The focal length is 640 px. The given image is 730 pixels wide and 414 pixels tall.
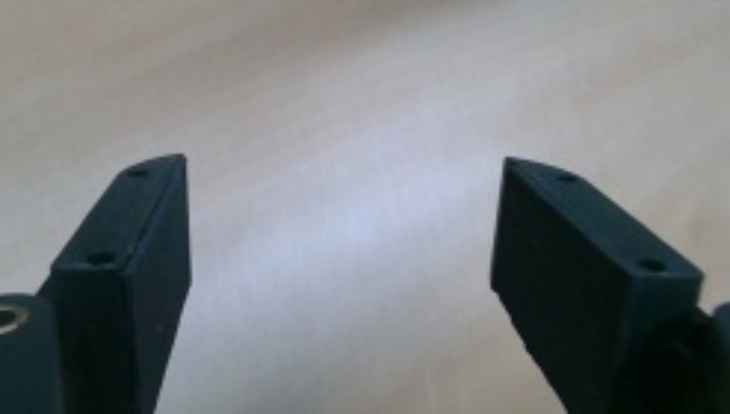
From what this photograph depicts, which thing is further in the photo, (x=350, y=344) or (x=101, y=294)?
(x=350, y=344)

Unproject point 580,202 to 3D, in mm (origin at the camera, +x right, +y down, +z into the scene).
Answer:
(29, -1, 91)

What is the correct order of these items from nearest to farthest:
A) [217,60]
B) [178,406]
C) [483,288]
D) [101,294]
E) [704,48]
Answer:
[101,294] < [178,406] < [483,288] < [217,60] < [704,48]

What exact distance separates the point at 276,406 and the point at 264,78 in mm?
96

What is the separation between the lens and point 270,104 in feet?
0.596

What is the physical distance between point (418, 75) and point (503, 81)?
1.07 inches

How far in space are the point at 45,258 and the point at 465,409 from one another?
100mm

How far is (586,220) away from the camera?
0.086 meters

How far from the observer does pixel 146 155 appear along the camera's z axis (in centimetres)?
16.4

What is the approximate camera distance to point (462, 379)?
0.147 m

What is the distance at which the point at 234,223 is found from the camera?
15.8 cm

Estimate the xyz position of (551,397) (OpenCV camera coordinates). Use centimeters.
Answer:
(4.0, 4.2, 14.9)

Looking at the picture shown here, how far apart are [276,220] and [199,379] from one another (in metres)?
0.044

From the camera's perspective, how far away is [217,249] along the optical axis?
0.501 ft

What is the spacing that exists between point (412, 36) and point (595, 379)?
5.88 inches

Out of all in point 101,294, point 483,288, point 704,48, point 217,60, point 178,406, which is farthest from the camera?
point 704,48

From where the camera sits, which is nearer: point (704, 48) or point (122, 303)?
point (122, 303)

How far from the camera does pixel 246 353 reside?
0.140 meters

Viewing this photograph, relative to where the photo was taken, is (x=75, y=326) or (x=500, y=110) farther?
(x=500, y=110)

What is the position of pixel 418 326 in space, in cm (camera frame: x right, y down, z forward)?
(1.2, 2.7, 15.2)

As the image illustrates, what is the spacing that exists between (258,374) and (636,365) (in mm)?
83

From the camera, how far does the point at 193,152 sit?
0.167 meters

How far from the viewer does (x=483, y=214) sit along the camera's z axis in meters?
0.174
